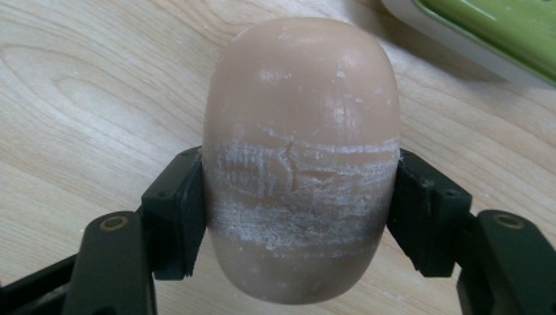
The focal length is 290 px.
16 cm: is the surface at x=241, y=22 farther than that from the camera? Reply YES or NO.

NO

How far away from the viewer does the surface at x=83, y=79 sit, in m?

0.115 m

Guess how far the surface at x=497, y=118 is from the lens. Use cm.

12.6 cm

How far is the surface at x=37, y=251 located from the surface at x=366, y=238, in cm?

16.2 cm

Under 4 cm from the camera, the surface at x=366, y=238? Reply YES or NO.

NO

